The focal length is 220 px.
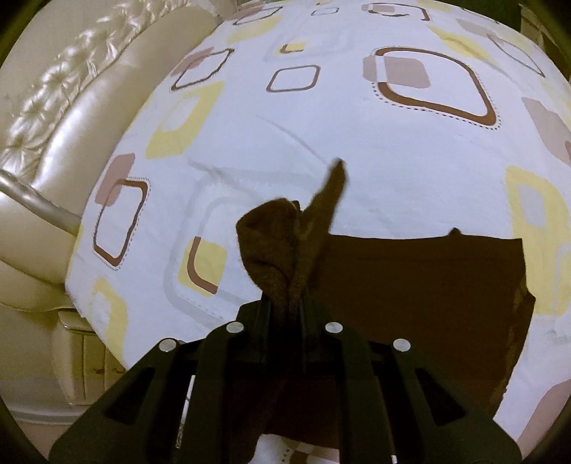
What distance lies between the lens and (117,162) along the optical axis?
0.527 m

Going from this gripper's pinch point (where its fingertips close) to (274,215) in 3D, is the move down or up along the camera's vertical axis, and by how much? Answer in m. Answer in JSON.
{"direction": "up", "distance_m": 0.046}

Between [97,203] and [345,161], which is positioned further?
[97,203]

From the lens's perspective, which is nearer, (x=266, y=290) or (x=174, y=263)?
(x=266, y=290)

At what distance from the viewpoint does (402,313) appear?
19.2cm

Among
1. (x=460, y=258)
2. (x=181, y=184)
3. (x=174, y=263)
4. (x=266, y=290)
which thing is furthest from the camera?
(x=181, y=184)

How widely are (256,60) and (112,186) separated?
54.4 cm

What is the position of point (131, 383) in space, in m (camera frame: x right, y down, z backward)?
(-0.049, 0.048, -0.044)

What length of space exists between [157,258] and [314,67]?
49.6 centimetres

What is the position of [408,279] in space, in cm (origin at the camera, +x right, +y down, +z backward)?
(12.9, 5.0, -20.3)

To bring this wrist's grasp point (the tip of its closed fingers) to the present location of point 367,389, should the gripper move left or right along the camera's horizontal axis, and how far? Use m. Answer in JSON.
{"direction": "right", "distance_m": 0.022}

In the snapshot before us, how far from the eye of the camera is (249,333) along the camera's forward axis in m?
0.078

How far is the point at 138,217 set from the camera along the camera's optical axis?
401 mm

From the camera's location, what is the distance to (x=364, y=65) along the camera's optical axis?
336mm

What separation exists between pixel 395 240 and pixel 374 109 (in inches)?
8.54

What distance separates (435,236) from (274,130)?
11.37 inches

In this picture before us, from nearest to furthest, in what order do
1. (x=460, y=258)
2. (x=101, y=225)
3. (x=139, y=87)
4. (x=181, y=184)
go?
(x=460, y=258), (x=181, y=184), (x=101, y=225), (x=139, y=87)

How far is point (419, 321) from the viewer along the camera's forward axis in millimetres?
183

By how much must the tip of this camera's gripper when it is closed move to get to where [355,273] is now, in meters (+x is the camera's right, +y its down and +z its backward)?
(0.073, 0.008, -0.097)

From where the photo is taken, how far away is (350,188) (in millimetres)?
266

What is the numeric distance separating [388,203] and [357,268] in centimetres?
8.9

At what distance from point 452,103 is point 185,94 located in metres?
0.677

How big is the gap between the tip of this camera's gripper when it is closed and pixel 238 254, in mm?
172

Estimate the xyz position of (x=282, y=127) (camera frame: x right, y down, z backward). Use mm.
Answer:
(-6, -173, -338)

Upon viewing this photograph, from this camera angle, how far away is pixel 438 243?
0.204 m

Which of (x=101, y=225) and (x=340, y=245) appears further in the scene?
(x=101, y=225)

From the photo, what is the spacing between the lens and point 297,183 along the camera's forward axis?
293 mm
